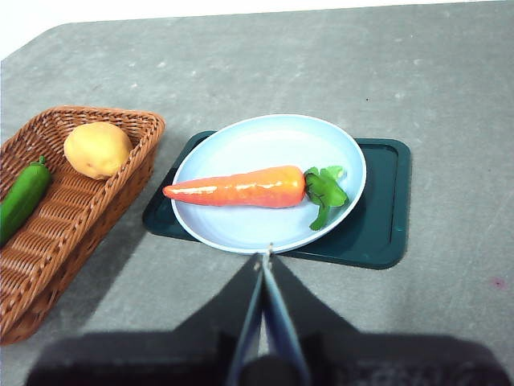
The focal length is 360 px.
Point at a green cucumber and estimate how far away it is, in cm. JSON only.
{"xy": [20, 197], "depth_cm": 40.8}
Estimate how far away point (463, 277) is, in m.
0.293
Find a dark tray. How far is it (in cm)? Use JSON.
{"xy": [385, 209], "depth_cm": 34.6}
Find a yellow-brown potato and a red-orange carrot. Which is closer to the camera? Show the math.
Yellow-brown potato: pixel (97, 149), depth ≈ 38.7 cm
Red-orange carrot: pixel (237, 186), depth ≈ 34.5 cm
Compare the depths: 34.5 < 38.7
Closer: red-orange carrot
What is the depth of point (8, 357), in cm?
31.6
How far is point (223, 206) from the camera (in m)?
0.380
